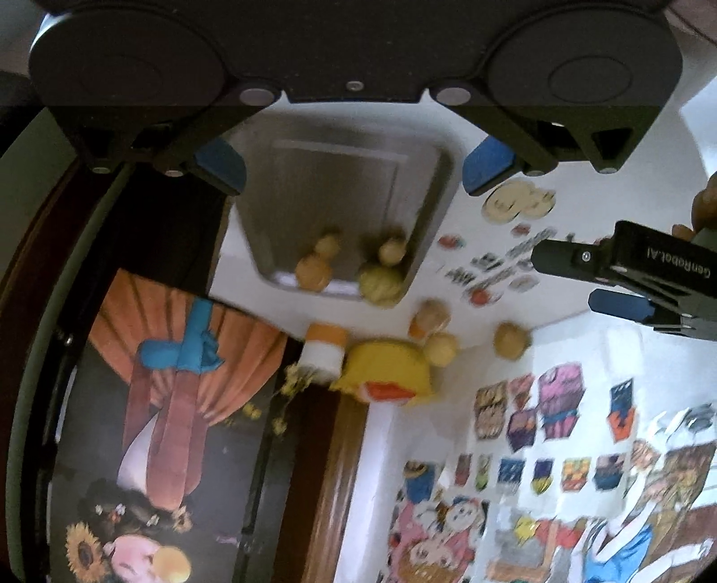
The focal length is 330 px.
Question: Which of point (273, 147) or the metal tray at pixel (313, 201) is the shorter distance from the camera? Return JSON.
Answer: {"value": "point (273, 147)"}

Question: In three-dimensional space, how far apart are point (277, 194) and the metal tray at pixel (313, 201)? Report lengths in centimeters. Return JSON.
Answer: {"value_cm": 3.8}

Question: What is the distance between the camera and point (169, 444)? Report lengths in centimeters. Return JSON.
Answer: {"value_cm": 72.3}

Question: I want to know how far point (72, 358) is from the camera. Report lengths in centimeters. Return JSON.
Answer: {"value_cm": 70.5}

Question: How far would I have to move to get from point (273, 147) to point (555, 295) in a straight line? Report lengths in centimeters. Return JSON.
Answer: {"value_cm": 39.3}

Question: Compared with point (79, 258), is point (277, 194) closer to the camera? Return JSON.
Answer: {"value": true}

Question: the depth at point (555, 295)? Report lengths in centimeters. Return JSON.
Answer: {"value_cm": 39.9}

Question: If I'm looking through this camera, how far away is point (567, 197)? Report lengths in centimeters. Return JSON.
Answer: {"value_cm": 25.6}

